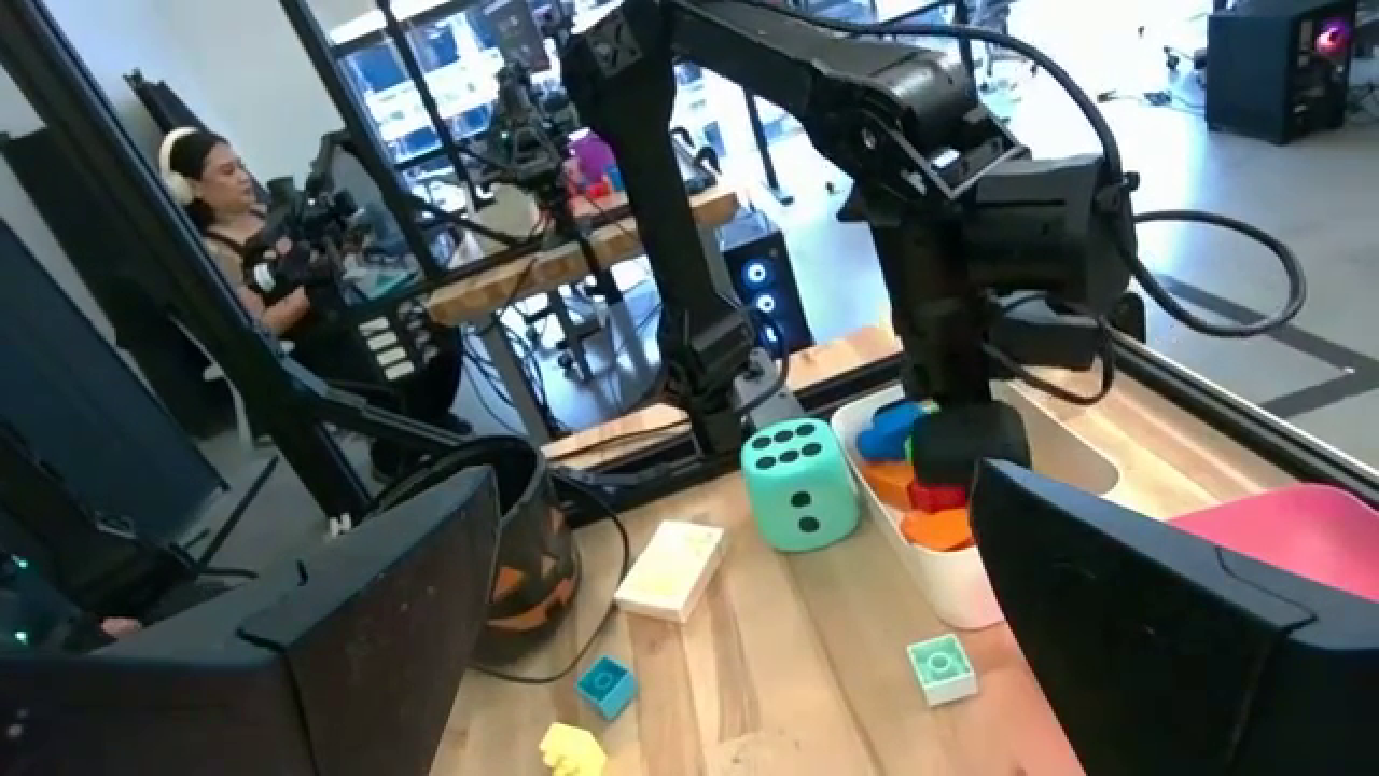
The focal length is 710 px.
- To move the white tray at column 951, row 574 onto the spot where the soft teal dotted die at column 802, row 492 is, which way and how far in camera left/right, up/down and forward/back?
A. 7.6 cm right, 3.5 cm down, 10.9 cm forward B. 7.6 cm left, 3.5 cm up, 10.9 cm forward C. 7.6 cm left, 3.5 cm down, 10.9 cm forward D. 7.6 cm right, 3.5 cm up, 10.9 cm forward
- B
- With the gripper camera view in mind, would the soft teal dotted die be wider than 6 cm?
A. Yes B. No
- A
